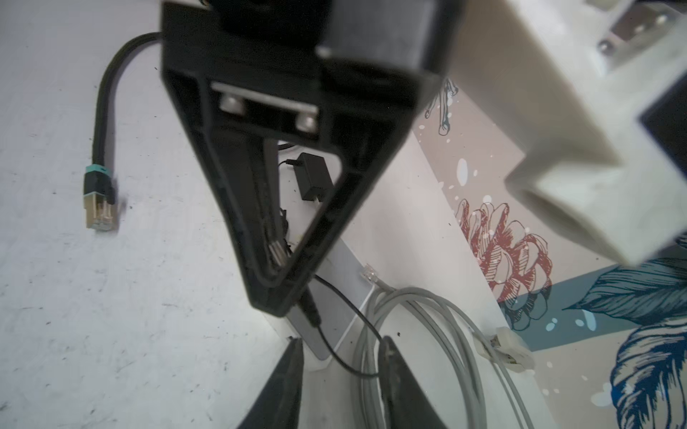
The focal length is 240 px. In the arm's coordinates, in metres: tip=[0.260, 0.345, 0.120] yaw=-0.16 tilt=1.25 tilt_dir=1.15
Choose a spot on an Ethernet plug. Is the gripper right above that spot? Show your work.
Ethernet plug: at (98, 191)
Where the gripper would land: (238, 380)
Error right in the image ≈ -0.121 m
Error up in the image ≈ 0.091 m
Image right, in the arm's axes = (cos(yaw), sin(yaw)) = (cos(-0.16), sin(-0.16)) = (0.987, -0.159)
Image up, in the arm's axes = (-sin(yaw), cos(yaw)) = (0.159, 0.987)
Move = error right × image right + error up × image up = -0.121 × (0.987, -0.159) + 0.091 × (0.159, 0.987) = (-0.105, 0.109) m
New position = tip + move = (0.260, 0.345) + (-0.105, 0.109) = (0.155, 0.454) m
Distance to move = √((-0.105)² + 0.109²) = 0.151 m
Lined up (within 0.02 m)? 0.151 ≥ 0.02, so no
